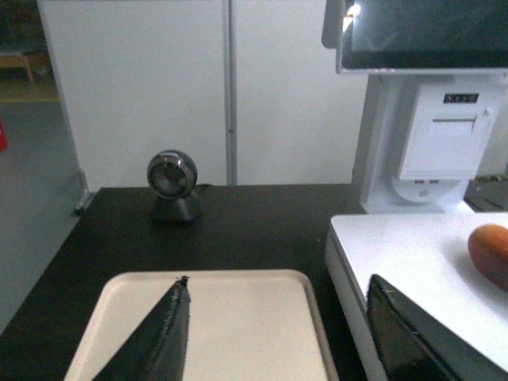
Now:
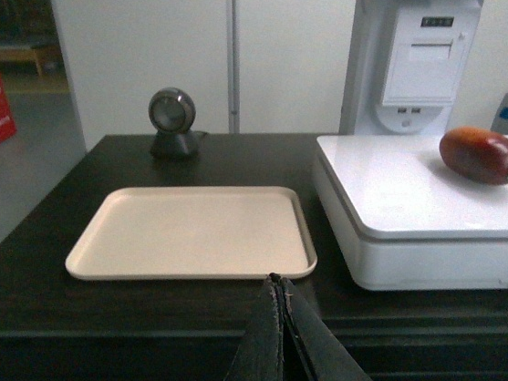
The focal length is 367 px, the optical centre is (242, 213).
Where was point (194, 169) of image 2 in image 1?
[197, 236]
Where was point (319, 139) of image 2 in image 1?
[333, 219]
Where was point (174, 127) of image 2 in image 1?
[175, 191]
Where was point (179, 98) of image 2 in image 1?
[179, 162]
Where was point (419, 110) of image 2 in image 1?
[437, 181]
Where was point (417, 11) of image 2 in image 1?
[439, 87]
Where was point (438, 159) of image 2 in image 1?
[464, 254]
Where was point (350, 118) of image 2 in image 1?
[363, 185]
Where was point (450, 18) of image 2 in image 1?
[475, 95]
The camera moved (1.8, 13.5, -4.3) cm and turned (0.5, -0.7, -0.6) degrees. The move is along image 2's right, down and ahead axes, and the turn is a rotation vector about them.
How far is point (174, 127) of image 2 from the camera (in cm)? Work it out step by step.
In image 1: (175, 191)
Lens distortion: small
With the camera's turn undone = (175, 191) rotated by (-0.5, 0.7, 0.6) degrees = (180, 194)
Parallax in y = 194 - 127 = 67 px
Pixels from centre = 194 - 213 = -19 px
Depth = (focal length * move down - pixels from centre * move ahead) / parallax = (367 * 13.5 - (-19) * (-4.3)) / 67 = (4954.5 - 81.7) / 67 = 4872.8 / 67 = 72.7 cm
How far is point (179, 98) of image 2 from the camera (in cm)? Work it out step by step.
In image 1: (179, 162)
Lens distortion: small
With the camera's turn undone = (179, 162) rotated by (-0.5, 0.7, 0.6) degrees = (184, 165)
Parallax in y = 165 - 98 = 67 px
Pixels from centre = 165 - 213 = -48 px
Depth = (focal length * move down - pixels from centre * move ahead) / parallax = (367 * 13.5 - (-48) * (-4.3)) / 67 = (4954.5 - 206.4) / 67 = 4748.1 / 67 = 70.9 cm
